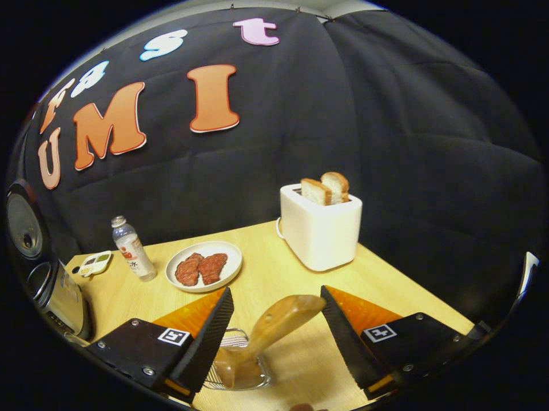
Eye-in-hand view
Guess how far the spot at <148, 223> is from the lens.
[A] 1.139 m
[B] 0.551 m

B

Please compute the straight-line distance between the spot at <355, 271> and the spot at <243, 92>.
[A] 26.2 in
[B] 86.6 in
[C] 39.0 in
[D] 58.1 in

A

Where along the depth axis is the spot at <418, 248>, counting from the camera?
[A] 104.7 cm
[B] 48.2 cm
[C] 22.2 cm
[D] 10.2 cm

B

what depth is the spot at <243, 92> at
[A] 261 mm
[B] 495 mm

B

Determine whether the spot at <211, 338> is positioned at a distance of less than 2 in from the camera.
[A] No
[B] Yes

A

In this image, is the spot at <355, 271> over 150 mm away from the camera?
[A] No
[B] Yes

B

